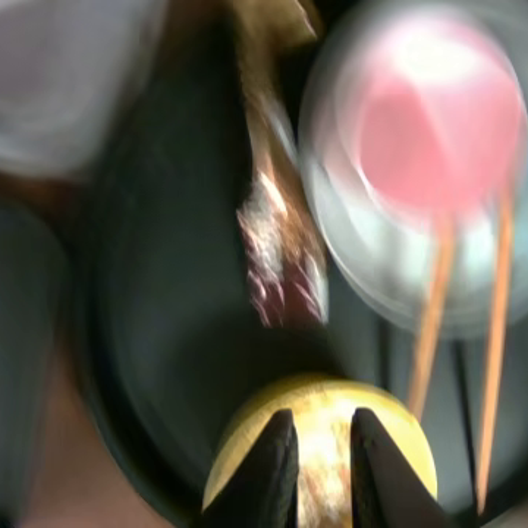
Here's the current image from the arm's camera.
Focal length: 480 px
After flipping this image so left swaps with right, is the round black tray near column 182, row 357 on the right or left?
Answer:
right
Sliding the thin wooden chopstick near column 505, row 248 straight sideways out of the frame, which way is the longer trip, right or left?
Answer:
left
